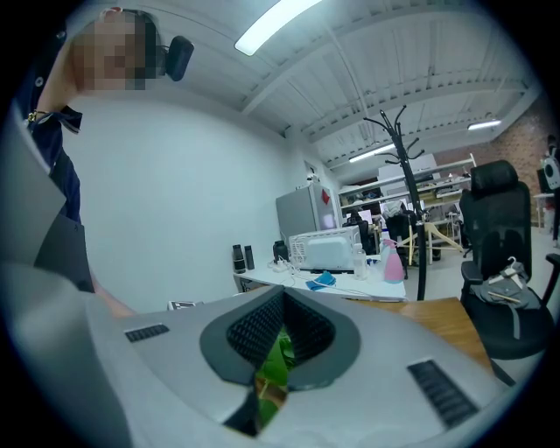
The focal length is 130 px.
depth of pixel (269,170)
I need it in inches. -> 64.8 in.
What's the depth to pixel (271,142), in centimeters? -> 179.0 cm.
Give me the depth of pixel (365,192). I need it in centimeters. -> 342.6 cm.
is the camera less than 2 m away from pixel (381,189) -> No.
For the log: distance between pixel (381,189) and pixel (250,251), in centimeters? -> 414.8 cm.
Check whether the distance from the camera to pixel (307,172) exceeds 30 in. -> Yes.
